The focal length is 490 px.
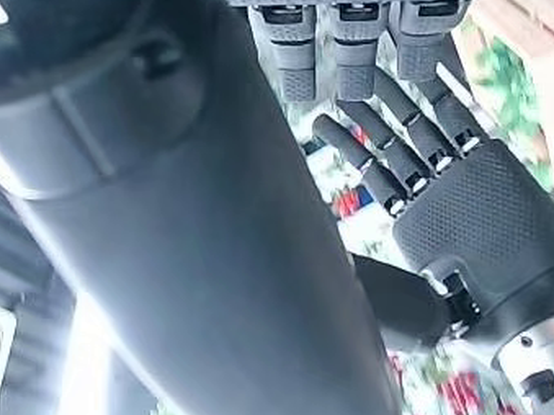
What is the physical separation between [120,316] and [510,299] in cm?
22.9

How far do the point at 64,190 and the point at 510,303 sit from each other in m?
0.243

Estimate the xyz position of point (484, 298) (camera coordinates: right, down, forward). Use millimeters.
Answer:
(108, 46, 260)

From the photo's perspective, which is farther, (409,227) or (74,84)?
(409,227)

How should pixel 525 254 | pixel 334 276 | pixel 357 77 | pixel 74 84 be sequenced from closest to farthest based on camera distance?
pixel 74 84 < pixel 334 276 < pixel 357 77 < pixel 525 254

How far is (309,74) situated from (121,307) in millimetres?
122

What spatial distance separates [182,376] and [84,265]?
2.4cm

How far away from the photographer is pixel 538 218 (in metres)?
0.248

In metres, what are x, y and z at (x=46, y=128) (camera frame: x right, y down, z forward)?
(-0.025, -0.009, 0.054)

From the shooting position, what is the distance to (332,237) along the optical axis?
83 millimetres

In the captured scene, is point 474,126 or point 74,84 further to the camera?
point 474,126

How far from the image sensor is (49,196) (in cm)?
6.2

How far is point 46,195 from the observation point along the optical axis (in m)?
0.062

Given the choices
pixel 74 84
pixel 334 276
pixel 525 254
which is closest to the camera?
pixel 74 84

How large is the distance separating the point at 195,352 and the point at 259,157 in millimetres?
30

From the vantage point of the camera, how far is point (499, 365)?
25.5cm

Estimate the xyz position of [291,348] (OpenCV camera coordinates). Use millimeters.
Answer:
(2, 22, 82)

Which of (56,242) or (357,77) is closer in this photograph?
(56,242)

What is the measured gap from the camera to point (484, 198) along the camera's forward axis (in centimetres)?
27.1

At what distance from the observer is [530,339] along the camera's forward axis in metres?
0.236

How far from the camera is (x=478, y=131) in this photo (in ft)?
0.941

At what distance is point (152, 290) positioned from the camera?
0.070 metres
